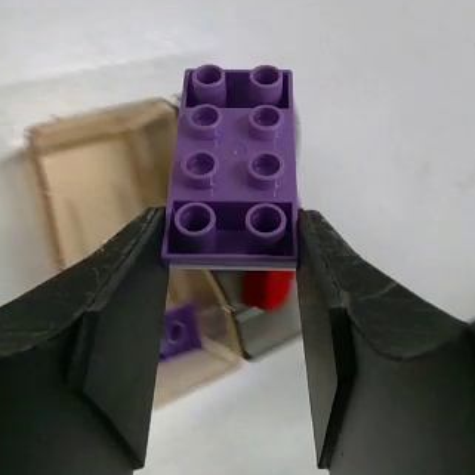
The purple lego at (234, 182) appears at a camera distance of 0.14 m.
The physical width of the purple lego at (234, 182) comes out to 0.03 m.
